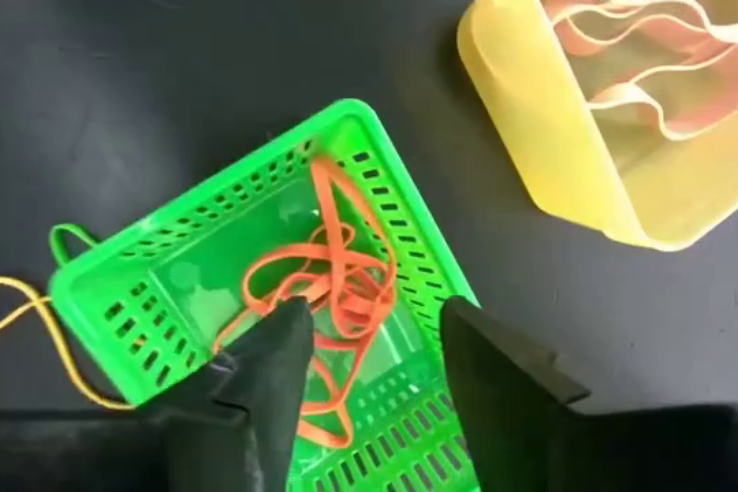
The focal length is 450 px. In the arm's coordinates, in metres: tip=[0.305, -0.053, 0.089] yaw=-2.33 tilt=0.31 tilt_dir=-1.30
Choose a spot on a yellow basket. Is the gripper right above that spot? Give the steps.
Yellow basket: pixel (648, 192)
Where the gripper would land: (336, 270)
Error right in the picture ≈ 0.140 m
Error up in the picture ≈ 0.034 m
Picture right, in the arm's axes = (cos(yaw), sin(yaw)) = (cos(-2.33), sin(-2.33)) = (-0.688, -0.725)
Picture up, in the arm's axes = (-sin(yaw), cos(yaw)) = (0.725, -0.688)
Move = error right * picture right + error up * picture up = 0.140 * (-0.688, -0.725) + 0.034 * (0.725, -0.688) = (-0.072, -0.125) m
New position = tip + move = (0.305, -0.053) + (-0.072, -0.125) = (0.233, -0.178) m
Length of the move = sqrt((-0.072)^2 + (-0.125)^2) = 0.144 m
Lined up (within 0.02 m)? 0.144 >= 0.02, so no
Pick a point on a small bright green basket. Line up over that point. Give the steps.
Small bright green basket: pixel (146, 299)
Where the gripper would land: (336, 270)
Error right in the picture ≈ -0.075 m
Error up in the picture ≈ -0.009 m
Picture right, in the arm's axes = (cos(yaw), sin(yaw)) = (cos(-2.33), sin(-2.33)) = (-0.688, -0.725)
Picture up, in the arm's axes = (-sin(yaw), cos(yaw)) = (0.725, -0.688)
Move = error right * picture right + error up * picture up = -0.075 * (-0.688, -0.725) + (-0.009) * (0.725, -0.688) = (0.045, 0.061) m
New position = tip + move = (0.305, -0.053) + (0.045, 0.061) = (0.350, 0.008) m
Length of the move = sqrt(0.045^2 + 0.061^2) = 0.076 m
Lined up to begin with (within 0.02 m)? 0.076 >= 0.02, so no
